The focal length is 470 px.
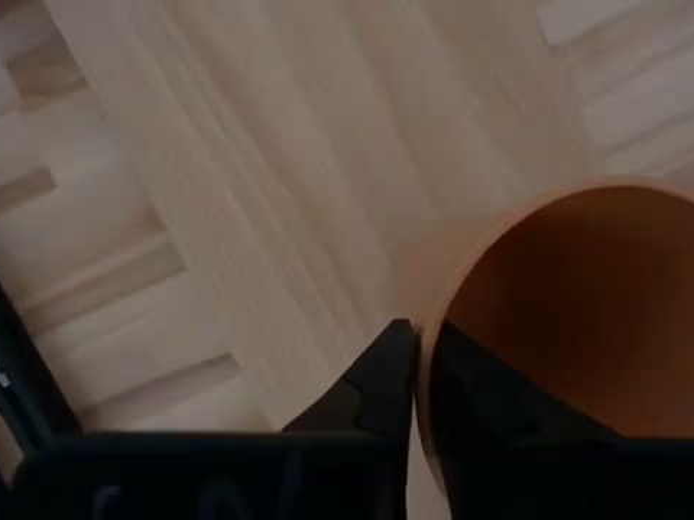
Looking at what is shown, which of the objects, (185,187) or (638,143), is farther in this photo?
(638,143)

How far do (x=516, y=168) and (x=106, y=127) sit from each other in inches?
8.64

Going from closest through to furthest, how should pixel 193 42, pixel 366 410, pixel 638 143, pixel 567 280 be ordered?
pixel 366 410 → pixel 567 280 → pixel 193 42 → pixel 638 143

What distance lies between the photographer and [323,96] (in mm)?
219

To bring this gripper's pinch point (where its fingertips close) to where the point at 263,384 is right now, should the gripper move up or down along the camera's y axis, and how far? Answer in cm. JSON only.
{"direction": "down", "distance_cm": 4.2}

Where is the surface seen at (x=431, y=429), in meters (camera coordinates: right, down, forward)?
(0.017, 0.034, 0.091)

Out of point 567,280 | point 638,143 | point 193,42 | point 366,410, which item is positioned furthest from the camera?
point 638,143

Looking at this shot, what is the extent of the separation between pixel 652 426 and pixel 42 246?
0.30 metres

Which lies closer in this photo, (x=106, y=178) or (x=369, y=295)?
(x=369, y=295)

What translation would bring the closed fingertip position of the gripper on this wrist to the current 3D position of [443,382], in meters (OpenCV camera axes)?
(0.000, 0.002, -0.024)

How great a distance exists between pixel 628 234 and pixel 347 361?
0.14 metres

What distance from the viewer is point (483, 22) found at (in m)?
0.21

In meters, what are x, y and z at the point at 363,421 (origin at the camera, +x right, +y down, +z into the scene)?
(0.002, 0.021, 0.061)

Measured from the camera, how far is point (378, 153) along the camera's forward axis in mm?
222

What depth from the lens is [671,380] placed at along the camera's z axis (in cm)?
12.4

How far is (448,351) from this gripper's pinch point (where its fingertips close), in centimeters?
2.4

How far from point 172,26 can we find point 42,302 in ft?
0.56

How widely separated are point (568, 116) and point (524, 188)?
0.04 m

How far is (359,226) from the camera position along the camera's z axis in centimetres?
22.5

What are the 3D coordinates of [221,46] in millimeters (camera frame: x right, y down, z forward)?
(-57, -97, 218)

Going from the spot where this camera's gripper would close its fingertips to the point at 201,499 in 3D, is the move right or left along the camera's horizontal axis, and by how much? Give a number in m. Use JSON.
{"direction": "left", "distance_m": 0.029}

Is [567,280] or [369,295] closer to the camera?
[567,280]

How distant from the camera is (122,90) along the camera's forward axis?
0.22 m

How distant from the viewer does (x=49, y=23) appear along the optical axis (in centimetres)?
26.2

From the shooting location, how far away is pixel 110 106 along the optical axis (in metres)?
0.22

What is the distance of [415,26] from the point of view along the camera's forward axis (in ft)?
0.70
